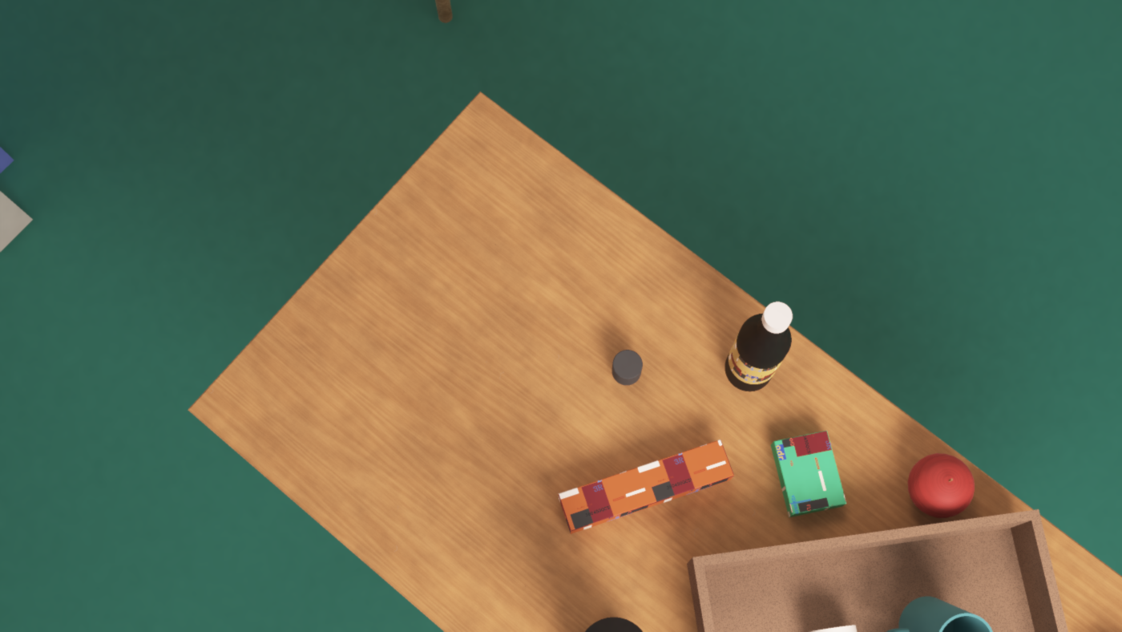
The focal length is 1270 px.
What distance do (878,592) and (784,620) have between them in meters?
0.117

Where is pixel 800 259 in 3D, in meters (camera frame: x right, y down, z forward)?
(0.450, -0.106, 2.379)

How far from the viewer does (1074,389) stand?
230.5 centimetres

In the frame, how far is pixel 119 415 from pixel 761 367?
134.8 cm

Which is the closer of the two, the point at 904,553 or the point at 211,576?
the point at 904,553

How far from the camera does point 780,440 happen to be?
4.979ft

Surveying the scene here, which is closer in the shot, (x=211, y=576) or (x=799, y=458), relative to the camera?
(x=799, y=458)

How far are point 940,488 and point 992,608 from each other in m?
0.161

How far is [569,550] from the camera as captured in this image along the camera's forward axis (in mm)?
1510

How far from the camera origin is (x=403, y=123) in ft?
8.082

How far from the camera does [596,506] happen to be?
1.489 m

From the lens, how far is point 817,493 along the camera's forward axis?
59.03 inches

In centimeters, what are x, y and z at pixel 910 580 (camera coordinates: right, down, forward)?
(41.3, 31.2, 149.5)

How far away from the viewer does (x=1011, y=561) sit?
150.0cm

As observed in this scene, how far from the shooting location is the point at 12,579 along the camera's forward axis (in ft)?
7.290

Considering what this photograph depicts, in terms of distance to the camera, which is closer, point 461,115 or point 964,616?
point 964,616

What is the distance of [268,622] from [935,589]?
3.946ft
